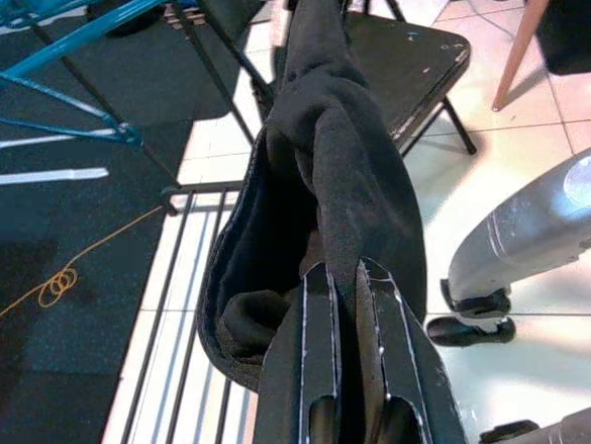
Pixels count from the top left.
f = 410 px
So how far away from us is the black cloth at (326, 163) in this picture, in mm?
116 mm

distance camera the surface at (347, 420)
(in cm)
7.5 cm

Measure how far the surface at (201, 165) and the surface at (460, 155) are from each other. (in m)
0.784 m

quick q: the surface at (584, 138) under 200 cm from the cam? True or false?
True

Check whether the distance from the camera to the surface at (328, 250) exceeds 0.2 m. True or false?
False

